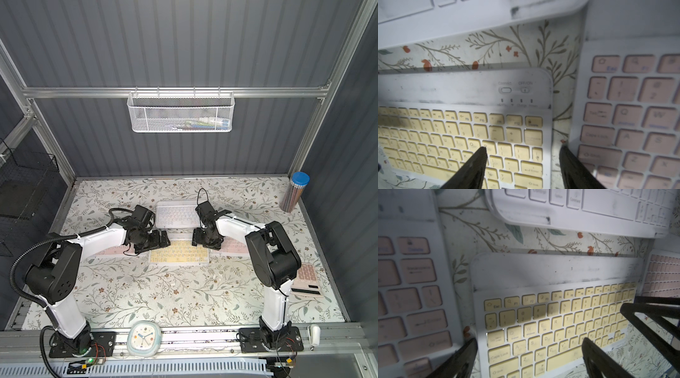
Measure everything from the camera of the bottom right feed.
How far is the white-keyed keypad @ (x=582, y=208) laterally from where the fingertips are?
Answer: 0.046 metres right.
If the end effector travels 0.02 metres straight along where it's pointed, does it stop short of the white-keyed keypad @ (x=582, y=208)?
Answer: Yes.
